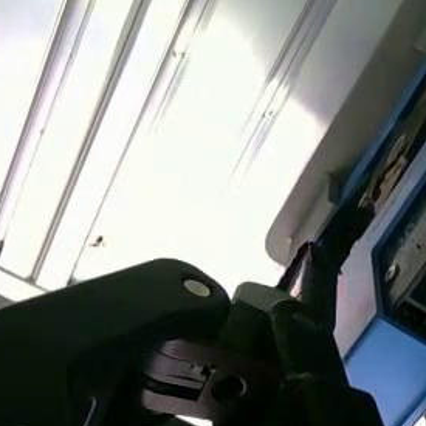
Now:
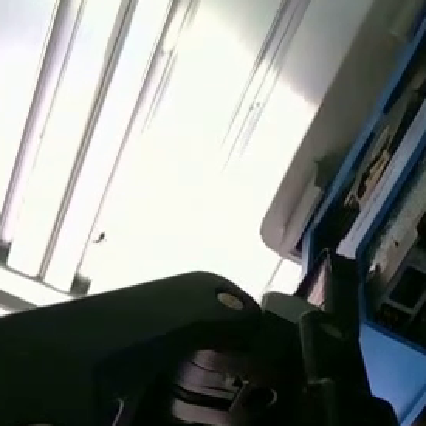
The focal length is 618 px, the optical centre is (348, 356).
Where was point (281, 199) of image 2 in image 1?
[289, 209]
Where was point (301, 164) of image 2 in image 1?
[312, 176]
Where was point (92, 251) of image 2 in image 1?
[88, 254]
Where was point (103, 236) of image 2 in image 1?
[100, 239]
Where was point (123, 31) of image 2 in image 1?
[134, 29]
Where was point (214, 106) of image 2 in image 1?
[225, 112]
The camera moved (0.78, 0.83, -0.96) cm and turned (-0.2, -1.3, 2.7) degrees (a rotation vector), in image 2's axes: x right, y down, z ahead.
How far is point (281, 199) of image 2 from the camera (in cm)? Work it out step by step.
Same point in image 1: (289, 209)
Lens distortion: small
With the camera's turn undone = (289, 209) rotated by (0.2, 1.3, -2.7) degrees = (296, 210)
Shift in x = 296 − 281 = 15 px
Pixels from centre = 296 − 348 = -52 px
Depth = (focal length × move right − pixels from centre × move ahead) ÷ shift = (618 × 0.78 − (-52) × (-0.96)) ÷ 15 = (482.04 − 49.92) ÷ 15 = 432.12 ÷ 15 = 28.8 cm
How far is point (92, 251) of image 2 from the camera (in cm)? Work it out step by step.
Same point in image 1: (88, 254)
Lens distortion: small
With the camera's turn undone = (88, 254) rotated by (0.2, 1.3, -2.7) degrees = (100, 265)
Shift in y = 265 − 251 = 14 px
Pixels from centre = 265 − 356 = -91 px
Depth = (focal length × move down − pixels from centre × move ahead) ÷ shift = (618 × 0.83 − (-91) × (-0.96)) ÷ 14 = (512.94 − 87.36) ÷ 14 = 425.58 ÷ 14 = 30.4 cm
